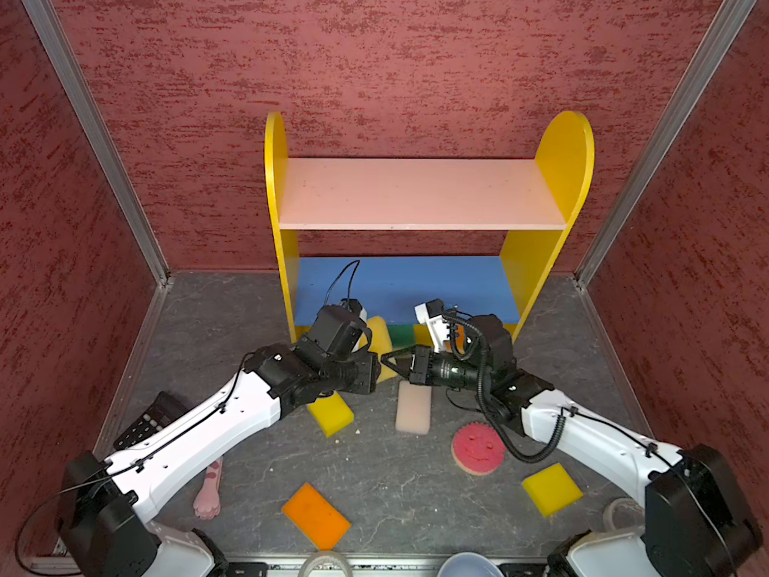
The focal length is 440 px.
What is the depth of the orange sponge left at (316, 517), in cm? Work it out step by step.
Real size ≈ 11.9 cm
Opposite edges: (293, 494), (340, 540)
Size in the image = √((340 − 293)² + (540 − 494)²) = 66 px
Distance = focal length × real size / size in the image = 440 × 11.9 / 66 = 79.3 cm
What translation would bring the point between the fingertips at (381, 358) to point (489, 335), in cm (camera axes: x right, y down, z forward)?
14.5, -4.8, -16.0
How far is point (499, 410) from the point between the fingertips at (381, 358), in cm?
23.7
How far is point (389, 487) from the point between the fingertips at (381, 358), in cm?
27.1
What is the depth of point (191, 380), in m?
1.02
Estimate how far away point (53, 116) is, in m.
0.83
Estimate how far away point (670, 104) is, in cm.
90.5
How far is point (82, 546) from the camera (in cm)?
43.1
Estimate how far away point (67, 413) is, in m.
0.87
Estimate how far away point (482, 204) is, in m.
0.79
